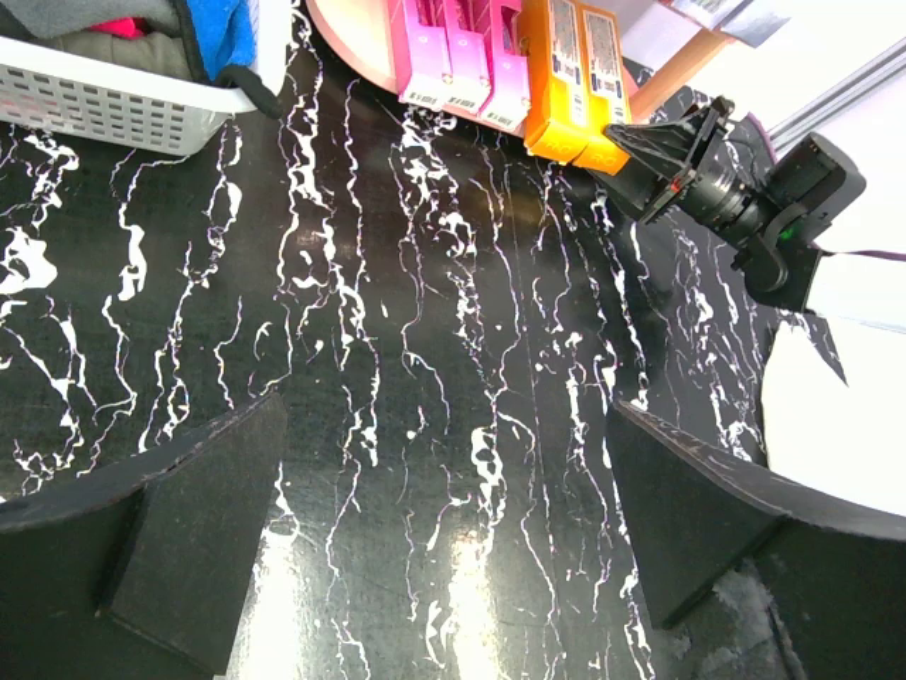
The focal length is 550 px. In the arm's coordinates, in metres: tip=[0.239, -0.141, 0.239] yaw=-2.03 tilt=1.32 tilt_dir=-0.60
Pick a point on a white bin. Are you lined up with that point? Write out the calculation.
White bin: at (54, 91)
Spot straight below the gripper: (272, 509)
Offset right in the image ≈ -0.155 m
Offset up in the image ≈ 0.197 m
Image right, in the arm's axes = (cos(yaw), sin(yaw)) = (cos(-2.03), sin(-2.03)) = (-0.443, -0.896)
Image up, in the arm's axes = (-sin(yaw), cos(yaw)) = (0.896, -0.443)
Move = offset right · image right + offset up · image up = -0.155 · (-0.443, -0.896) + 0.197 · (0.896, -0.443) = (0.245, 0.052) m
Goal = tip + move = (0.239, -0.141) + (0.245, 0.052) = (0.484, -0.089) m
Length of the move = √(0.245² + 0.052²) = 0.250 m
Lined up (within 0.02 m)? 0.250 ≥ 0.02, so no
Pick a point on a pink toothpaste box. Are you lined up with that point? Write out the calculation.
Pink toothpaste box: at (467, 48)
Spot straight below the gripper: (272, 509)
Offset right in the image ≈ 0.096 m
Offset up in the image ≈ 0.380 m
Image right, in the arm's axes = (cos(yaw), sin(yaw)) = (cos(-2.03), sin(-2.03)) = (-0.443, -0.896)
Image up, in the arm's axes = (-sin(yaw), cos(yaw)) = (0.896, -0.443)
Move = offset right · image right + offset up · image up = 0.096 · (-0.443, -0.896) + 0.380 · (0.896, -0.443) = (0.298, -0.254) m
Goal = tip + move = (0.239, -0.141) + (0.298, -0.254) = (0.537, -0.395) m
Length of the move = √(0.298² + (-0.254)²) = 0.392 m
Lined up (within 0.02 m)? 0.392 ≥ 0.02, so no
